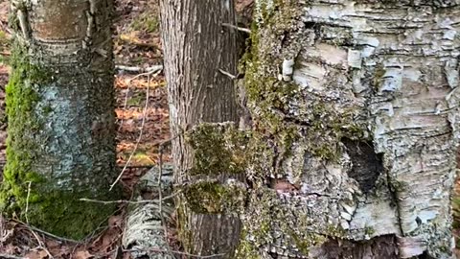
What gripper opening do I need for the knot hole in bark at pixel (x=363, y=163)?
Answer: Approximately 6.6 centimeters.
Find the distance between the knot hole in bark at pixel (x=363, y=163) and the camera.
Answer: Approximately 186.1 centimeters.
